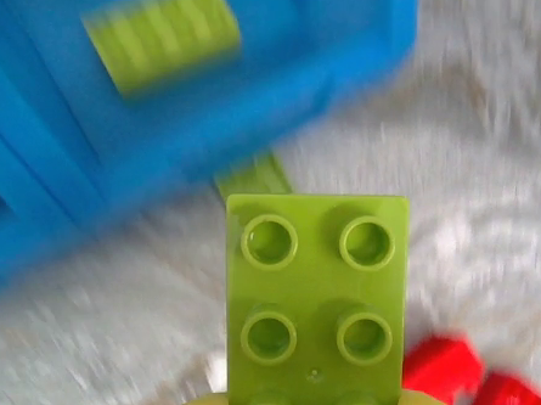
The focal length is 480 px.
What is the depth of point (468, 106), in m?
0.262
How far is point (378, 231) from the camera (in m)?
0.080
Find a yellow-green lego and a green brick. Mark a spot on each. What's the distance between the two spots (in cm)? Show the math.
Yellow-green lego: at (180, 26), depth ≈ 22.0 cm
Green brick: at (315, 262), depth ≈ 8.0 cm
Gap in the image plane ≈ 12.0 cm
Depth gap = 22.0 - 8.0 = 14.0 cm
Total distance = √(gap in the image plane² + depth gap²) = √(12.0² + 14.0²) = 18.4 cm
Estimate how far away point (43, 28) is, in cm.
23.0
